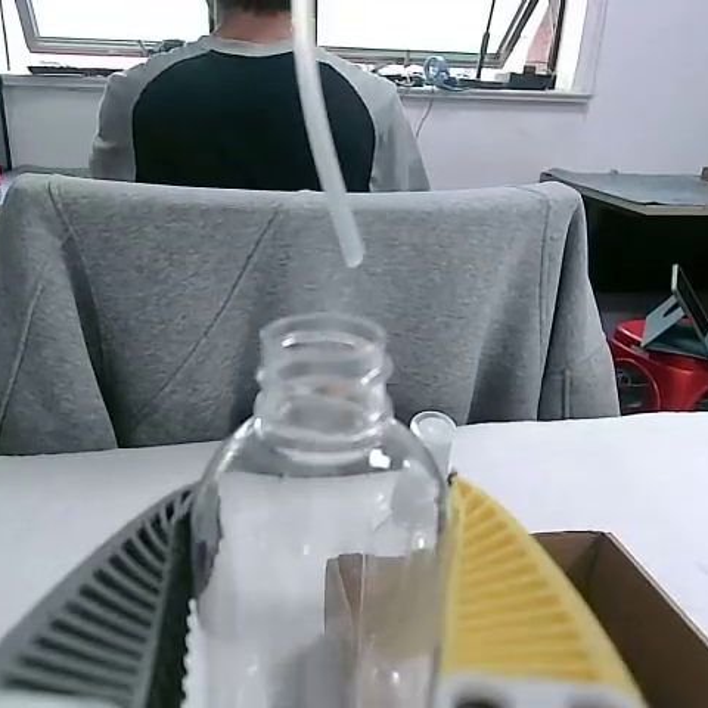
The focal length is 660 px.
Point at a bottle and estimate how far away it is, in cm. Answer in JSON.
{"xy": [319, 512], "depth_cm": 10.3}
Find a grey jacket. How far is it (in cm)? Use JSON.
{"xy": [133, 294], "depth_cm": 51.2}
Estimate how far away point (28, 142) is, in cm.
181.4
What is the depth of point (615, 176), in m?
2.043
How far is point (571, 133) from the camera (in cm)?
219.0
